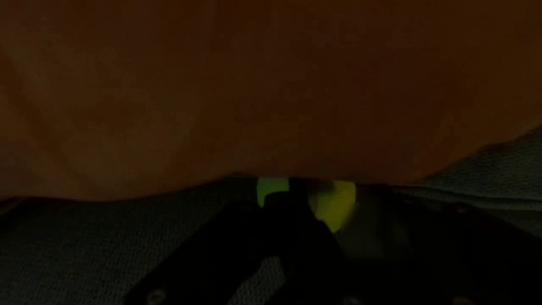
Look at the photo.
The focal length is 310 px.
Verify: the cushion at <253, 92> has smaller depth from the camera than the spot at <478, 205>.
Yep
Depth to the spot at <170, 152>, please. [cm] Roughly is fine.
Somewhere near 8 centimeters.
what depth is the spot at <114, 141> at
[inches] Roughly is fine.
The spot at <114, 141> sits about 3 inches away.
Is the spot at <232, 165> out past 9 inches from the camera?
Nope
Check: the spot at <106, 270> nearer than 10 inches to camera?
Yep
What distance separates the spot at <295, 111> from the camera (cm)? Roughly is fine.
7 centimeters or so.
